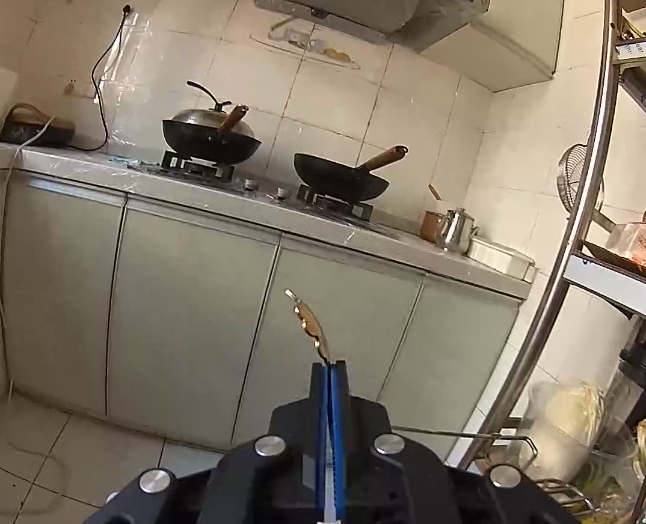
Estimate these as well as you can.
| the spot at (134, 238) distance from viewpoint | 82 cm |
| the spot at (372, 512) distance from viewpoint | 6 cm |
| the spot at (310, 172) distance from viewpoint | 111 cm |
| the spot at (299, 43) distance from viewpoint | 129 cm |
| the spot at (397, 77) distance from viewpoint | 138 cm |
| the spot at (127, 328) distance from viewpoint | 87 cm |
